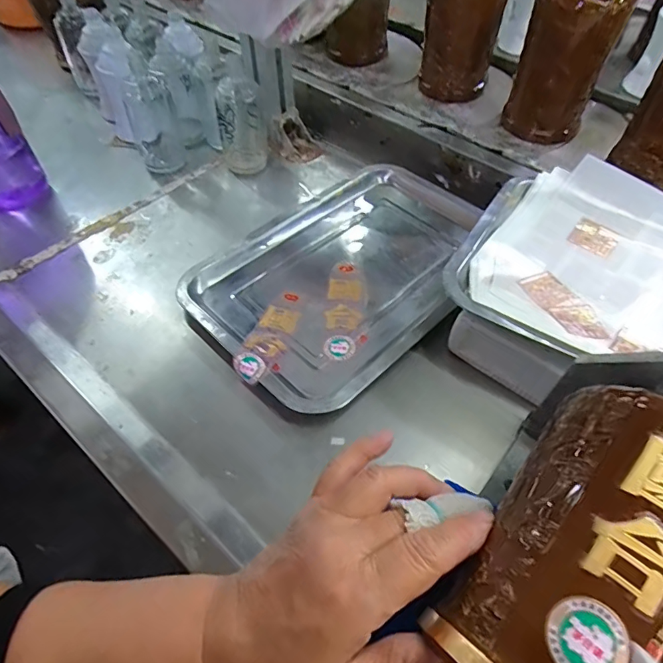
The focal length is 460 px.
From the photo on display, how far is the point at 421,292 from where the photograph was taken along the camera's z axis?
0.435m

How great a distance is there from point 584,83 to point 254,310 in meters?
0.430

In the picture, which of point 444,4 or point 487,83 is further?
point 487,83

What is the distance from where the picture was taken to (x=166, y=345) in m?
0.399

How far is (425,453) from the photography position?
1.248 ft

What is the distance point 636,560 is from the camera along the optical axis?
0.584 feet

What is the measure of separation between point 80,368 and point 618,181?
0.507m

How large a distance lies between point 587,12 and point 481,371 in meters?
0.379

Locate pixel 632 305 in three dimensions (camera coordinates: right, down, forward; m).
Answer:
(0.240, -0.020, 0.369)

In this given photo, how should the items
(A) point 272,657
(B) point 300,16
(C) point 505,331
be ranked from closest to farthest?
(A) point 272,657
(C) point 505,331
(B) point 300,16

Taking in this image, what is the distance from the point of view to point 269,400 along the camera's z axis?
36.3cm

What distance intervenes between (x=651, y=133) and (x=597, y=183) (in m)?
0.096

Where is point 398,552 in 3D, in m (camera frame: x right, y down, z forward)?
(0.030, 0.098, 0.206)

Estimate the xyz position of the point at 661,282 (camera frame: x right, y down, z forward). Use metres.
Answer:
(0.274, -0.041, 0.385)

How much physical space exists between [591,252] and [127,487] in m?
0.424

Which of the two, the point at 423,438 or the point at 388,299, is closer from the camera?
the point at 423,438

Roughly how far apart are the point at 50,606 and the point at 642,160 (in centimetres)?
61.0

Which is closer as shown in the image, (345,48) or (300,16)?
(300,16)

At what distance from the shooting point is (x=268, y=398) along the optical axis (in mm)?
363

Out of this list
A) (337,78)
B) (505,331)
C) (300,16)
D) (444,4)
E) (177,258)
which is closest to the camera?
(505,331)

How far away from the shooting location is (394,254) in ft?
1.560

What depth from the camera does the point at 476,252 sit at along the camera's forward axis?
0.390 metres

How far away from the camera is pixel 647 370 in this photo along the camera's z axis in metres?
0.257
